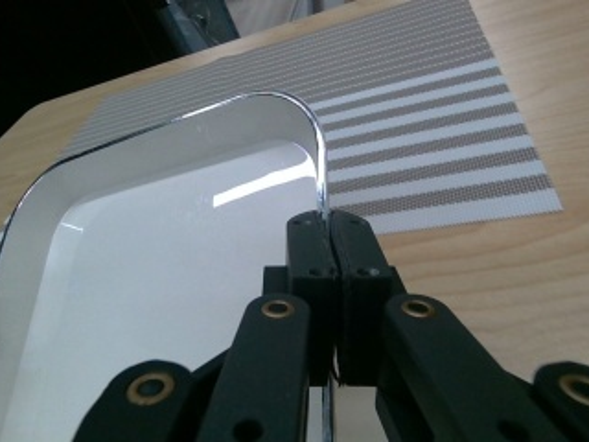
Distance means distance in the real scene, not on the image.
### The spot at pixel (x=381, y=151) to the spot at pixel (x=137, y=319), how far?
Around 179 mm, point to point.

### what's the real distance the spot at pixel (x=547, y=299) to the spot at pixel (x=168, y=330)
155 mm

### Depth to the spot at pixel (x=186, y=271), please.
Roughly 166 mm.

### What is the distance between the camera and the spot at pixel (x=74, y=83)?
The camera is 1006 mm from the spot at pixel (x=74, y=83).

